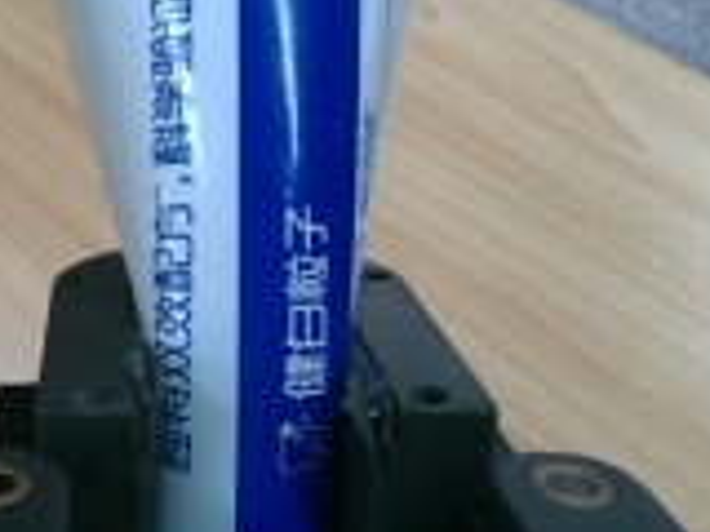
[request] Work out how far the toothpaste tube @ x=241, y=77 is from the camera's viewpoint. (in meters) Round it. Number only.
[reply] 0.08
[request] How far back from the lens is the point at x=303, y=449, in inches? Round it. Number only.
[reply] 3
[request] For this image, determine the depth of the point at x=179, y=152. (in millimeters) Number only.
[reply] 78
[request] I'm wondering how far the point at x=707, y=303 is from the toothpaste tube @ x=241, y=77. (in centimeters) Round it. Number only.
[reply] 26
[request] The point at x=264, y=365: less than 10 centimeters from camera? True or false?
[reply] True.
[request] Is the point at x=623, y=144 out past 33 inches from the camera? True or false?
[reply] False.
